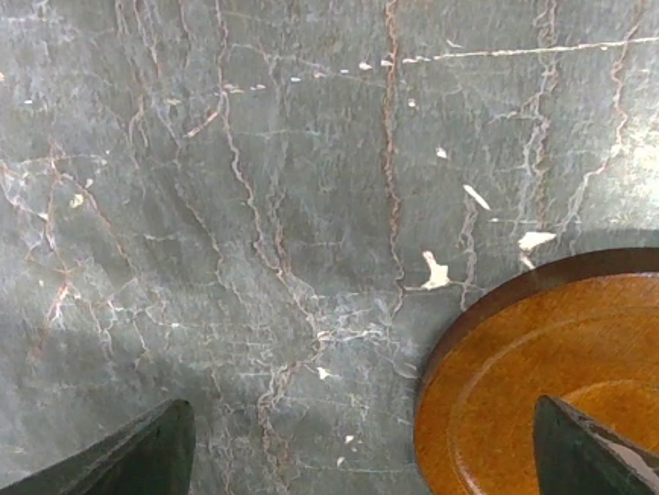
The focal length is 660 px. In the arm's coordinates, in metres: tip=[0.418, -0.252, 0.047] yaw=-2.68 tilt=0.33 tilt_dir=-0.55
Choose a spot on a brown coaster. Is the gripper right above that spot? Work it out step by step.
Brown coaster: pixel (646, 333)
Where the gripper would land: (381, 329)
Offset right in the picture: about 0.064 m
Offset up in the picture: about 0.010 m
Picture right, in the arm's axes = (cos(yaw), sin(yaw)) = (cos(-2.68), sin(-2.68)) = (-0.895, -0.445)
Picture up, in the arm's axes = (-sin(yaw), cos(yaw)) = (0.445, -0.895)
Move = offset right * picture right + offset up * picture up = 0.064 * (-0.895, -0.445) + 0.010 * (0.445, -0.895) = (-0.053, -0.037) m
Target = tip + move = (0.418, -0.252) + (-0.053, -0.037) = (0.365, -0.289) m
Distance to move = sqrt((-0.053)^2 + (-0.037)^2) = 0.065 m
Lined up (within 0.02 m)? 0.065 >= 0.02, so no
